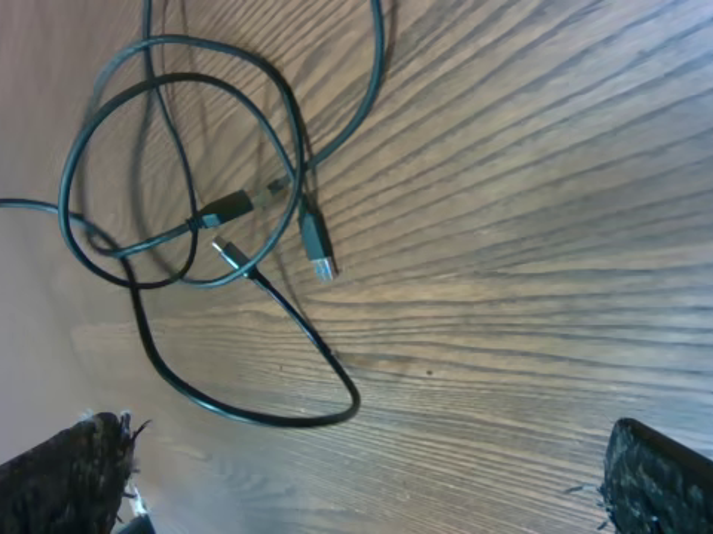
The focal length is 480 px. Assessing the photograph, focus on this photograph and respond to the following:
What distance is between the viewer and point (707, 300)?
14.2 cm

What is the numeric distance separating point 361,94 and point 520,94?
77mm

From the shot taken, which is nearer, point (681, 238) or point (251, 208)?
point (681, 238)

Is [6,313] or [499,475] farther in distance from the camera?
[6,313]

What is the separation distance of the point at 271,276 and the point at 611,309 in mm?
214

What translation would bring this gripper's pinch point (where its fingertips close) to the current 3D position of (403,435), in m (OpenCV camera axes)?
(0.024, 0.062, 0.181)

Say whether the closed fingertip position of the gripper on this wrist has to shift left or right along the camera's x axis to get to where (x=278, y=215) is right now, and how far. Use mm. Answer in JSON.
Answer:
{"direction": "left", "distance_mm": 50}

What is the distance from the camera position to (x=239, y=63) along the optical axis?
0.895 ft

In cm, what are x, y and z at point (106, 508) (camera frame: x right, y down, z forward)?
(-4.5, 4.3, 8.7)

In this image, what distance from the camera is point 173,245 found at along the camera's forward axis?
1.396ft

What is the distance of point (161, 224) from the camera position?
0.43 meters

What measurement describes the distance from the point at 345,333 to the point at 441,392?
0.07m

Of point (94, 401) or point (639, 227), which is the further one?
point (94, 401)

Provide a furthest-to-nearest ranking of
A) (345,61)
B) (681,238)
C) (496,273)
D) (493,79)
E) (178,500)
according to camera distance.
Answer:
(178,500), (345,61), (496,273), (493,79), (681,238)

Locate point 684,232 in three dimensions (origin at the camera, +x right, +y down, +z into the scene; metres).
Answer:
(0.100, -0.011, 0.142)

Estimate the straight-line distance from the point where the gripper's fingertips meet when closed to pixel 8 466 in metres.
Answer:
0.06

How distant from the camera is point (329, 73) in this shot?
0.23 meters

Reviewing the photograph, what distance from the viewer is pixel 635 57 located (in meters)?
0.14

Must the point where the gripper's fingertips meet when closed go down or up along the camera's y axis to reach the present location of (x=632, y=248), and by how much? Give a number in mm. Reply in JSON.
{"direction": "up", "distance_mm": 40}

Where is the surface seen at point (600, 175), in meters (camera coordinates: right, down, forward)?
(0.080, -0.030, 0.154)

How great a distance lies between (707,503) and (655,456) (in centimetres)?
1.2

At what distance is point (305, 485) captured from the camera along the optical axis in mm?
393

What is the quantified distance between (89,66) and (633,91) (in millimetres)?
449

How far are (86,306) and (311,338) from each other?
574mm

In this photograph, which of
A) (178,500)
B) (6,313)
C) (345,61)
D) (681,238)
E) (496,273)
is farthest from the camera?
(6,313)

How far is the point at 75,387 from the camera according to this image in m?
0.88

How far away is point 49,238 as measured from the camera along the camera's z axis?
0.77 metres
